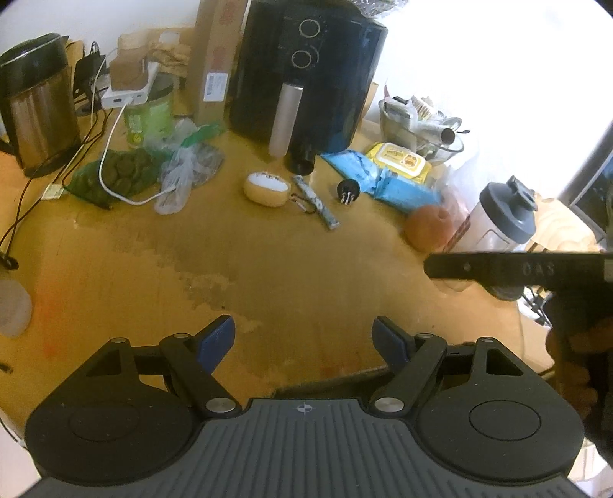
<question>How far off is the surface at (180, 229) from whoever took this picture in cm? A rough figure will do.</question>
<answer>36</answer>
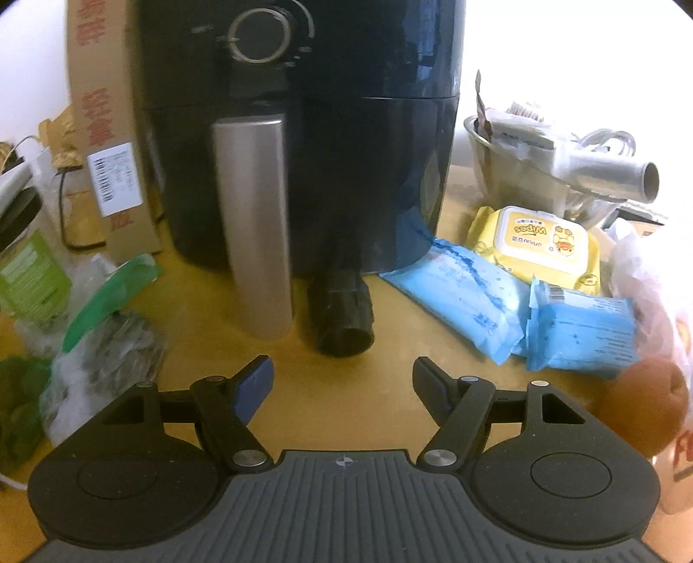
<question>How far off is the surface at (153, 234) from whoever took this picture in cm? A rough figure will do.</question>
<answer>26</answer>
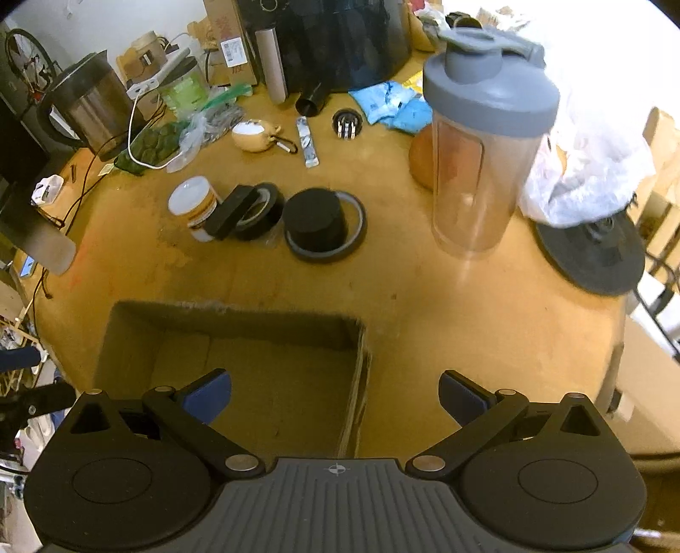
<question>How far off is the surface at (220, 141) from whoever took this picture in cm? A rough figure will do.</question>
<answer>46</answer>
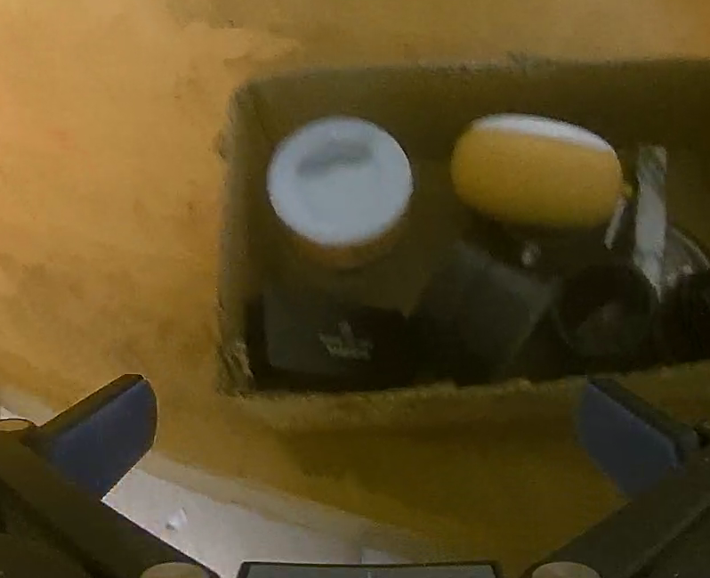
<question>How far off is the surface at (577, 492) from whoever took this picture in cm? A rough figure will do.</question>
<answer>26</answer>
